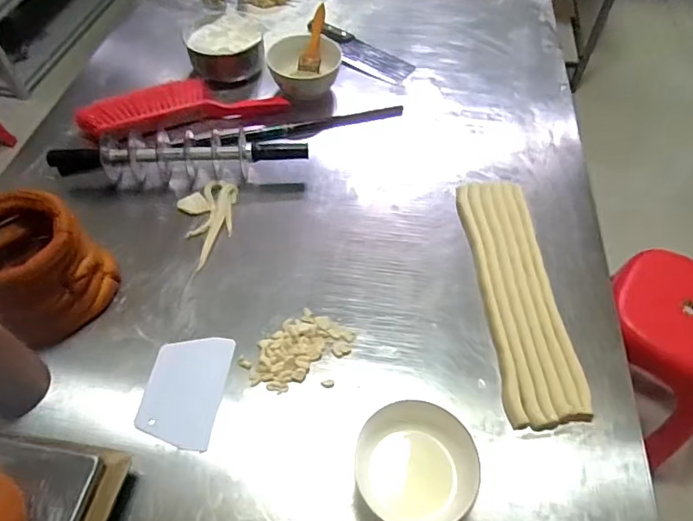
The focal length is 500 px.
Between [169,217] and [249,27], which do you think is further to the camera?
[249,27]

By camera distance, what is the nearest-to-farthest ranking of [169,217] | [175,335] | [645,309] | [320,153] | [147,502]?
[147,502], [175,335], [169,217], [320,153], [645,309]

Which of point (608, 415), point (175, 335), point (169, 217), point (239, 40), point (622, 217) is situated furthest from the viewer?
point (622, 217)

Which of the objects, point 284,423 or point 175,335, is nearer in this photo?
point 284,423

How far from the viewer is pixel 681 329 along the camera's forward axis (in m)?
1.164

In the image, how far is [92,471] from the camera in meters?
0.507

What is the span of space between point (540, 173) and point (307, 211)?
43.5cm

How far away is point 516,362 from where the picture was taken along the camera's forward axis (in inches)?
26.62

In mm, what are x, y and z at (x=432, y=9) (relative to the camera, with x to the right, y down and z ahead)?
(227, -665, 1324)

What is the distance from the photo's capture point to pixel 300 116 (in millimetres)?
1034

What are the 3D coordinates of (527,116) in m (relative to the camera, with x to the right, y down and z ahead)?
(0.365, -0.292, 1.011)

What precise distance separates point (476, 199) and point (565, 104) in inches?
14.23

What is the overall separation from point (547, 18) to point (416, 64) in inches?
15.58

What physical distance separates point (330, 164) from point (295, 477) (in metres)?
0.557

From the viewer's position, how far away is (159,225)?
33.91 inches

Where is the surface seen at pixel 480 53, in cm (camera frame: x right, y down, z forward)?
(31.1, -47.9, 116.1)

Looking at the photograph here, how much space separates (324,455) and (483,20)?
113.3cm

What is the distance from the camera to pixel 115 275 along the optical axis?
0.787 metres

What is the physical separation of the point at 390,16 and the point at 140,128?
2.378 feet

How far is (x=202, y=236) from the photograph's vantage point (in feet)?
2.727

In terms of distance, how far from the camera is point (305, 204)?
34.85 inches

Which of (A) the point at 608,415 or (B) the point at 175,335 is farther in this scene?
(B) the point at 175,335

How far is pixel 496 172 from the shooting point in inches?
36.70
